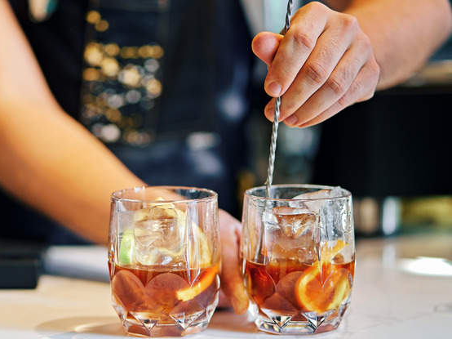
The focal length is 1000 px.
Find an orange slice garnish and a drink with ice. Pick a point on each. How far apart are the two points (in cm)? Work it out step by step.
Orange slice garnish: pixel (198, 286), depth: about 69.7 cm
Drink with ice: pixel (164, 259), depth: about 69.3 cm
Offset in the image plane: about 3.1 cm
Depth offset = 69.7 - 69.3 = 0.4 cm
Distance = sqrt(offset in the image plane^2 + depth offset^2) = sqrt(3.1^2 + 0.4^2) = 3.1 cm
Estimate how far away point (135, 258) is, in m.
0.699
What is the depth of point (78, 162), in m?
0.905
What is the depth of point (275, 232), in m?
0.702
